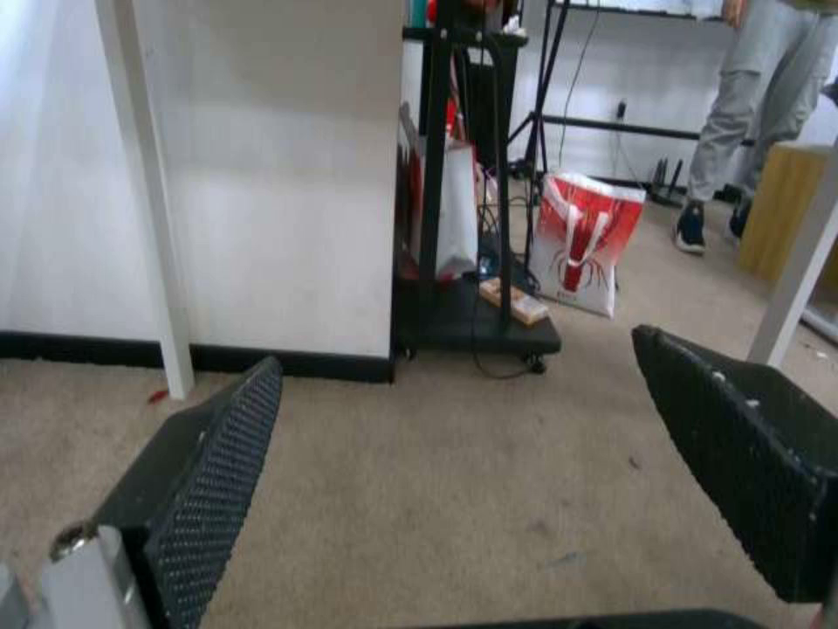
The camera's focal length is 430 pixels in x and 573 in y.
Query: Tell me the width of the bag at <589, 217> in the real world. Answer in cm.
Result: I'd put it at 25.5 cm.
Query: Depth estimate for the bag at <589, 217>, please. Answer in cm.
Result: Close to 126.3 cm.
